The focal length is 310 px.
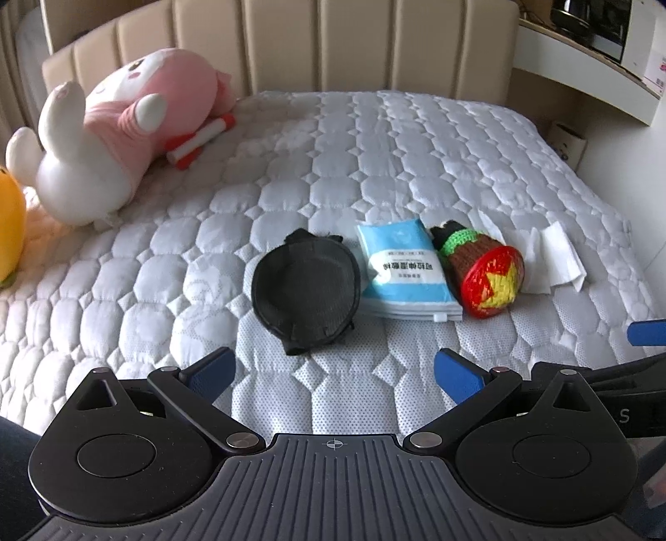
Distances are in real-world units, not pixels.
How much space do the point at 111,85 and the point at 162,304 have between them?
0.40 metres

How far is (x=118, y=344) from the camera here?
0.27m

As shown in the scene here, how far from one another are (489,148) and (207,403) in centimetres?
61.4

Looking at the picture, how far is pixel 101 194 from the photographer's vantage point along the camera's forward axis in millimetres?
335

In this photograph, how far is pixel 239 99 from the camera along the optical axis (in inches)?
25.91

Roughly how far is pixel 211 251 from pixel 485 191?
0.40 meters

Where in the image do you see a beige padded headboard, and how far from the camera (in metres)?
(333, 46), 0.620 metres

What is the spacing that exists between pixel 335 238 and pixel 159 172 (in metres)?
0.36

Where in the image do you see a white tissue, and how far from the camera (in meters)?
(545, 258), 0.334 meters

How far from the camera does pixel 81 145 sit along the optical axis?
27.3cm

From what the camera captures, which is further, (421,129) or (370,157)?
(421,129)

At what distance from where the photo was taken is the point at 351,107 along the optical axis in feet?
1.97

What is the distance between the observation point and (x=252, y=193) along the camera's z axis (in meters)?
0.42

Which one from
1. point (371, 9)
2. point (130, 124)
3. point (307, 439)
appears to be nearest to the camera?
point (307, 439)

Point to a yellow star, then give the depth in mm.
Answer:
(502, 289), 254 mm

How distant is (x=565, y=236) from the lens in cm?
32.2

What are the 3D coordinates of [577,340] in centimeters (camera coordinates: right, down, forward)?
(27.6, 7.5, 26.7)

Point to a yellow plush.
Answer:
(11,225)

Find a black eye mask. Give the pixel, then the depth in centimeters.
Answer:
[306,291], 29.3 centimeters

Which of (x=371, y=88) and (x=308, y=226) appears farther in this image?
(x=371, y=88)

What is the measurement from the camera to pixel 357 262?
0.974ft

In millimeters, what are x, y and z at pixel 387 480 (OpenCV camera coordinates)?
(10, 39, 49)

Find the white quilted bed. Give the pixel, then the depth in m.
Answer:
[333, 146], 0.496 m
